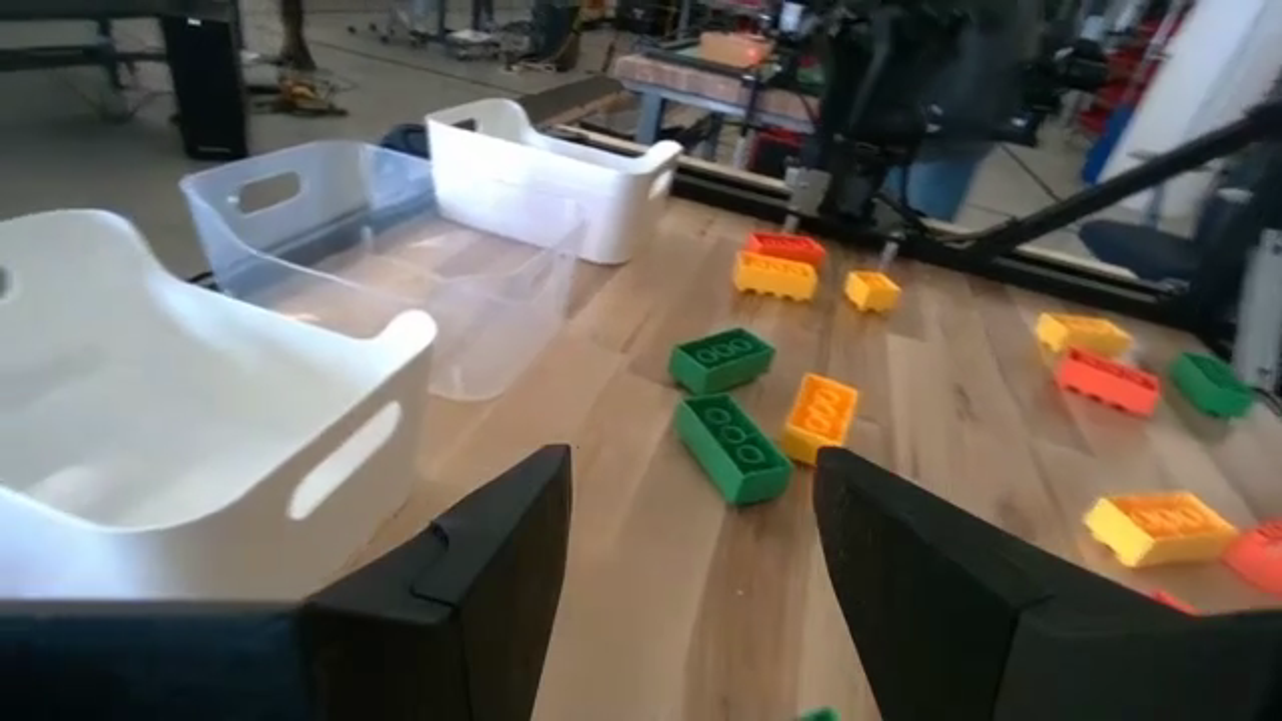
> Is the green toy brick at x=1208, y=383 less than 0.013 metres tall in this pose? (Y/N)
N
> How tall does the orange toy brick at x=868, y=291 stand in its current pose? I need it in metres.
0.020 metres
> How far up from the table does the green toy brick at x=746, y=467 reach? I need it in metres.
0.023 metres
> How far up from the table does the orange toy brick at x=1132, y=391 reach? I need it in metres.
0.023 metres
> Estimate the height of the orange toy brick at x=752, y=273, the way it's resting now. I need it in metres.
0.024 metres
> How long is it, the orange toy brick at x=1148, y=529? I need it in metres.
0.070 metres
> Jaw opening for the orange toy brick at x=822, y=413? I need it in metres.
0.032 metres
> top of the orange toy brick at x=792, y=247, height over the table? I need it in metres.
0.029 metres
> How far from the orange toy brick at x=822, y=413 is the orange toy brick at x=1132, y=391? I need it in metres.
0.276 metres
